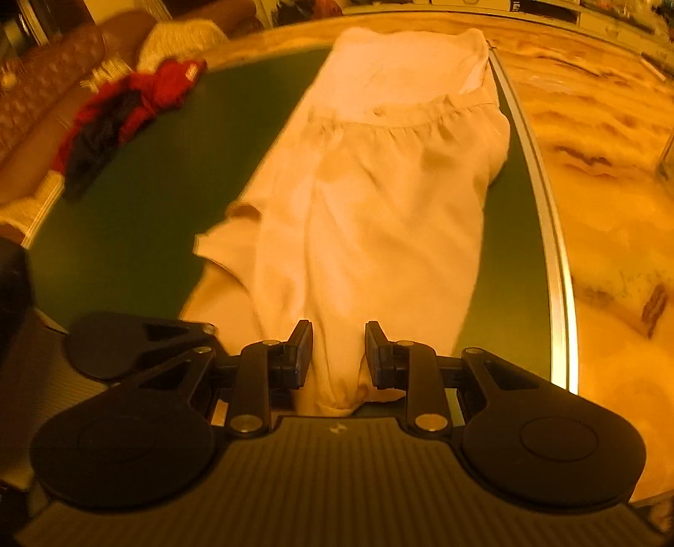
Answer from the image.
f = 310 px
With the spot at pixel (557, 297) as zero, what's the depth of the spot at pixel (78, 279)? 135 millimetres
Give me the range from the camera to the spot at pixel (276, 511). 36 millimetres
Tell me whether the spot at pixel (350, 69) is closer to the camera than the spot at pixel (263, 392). No
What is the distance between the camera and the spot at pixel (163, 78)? 519 millimetres
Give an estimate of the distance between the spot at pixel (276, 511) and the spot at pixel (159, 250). 307 millimetres
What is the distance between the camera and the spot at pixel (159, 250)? 287 millimetres
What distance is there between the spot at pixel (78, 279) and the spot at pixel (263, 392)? 398 millimetres
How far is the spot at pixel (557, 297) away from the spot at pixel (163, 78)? 746 millimetres
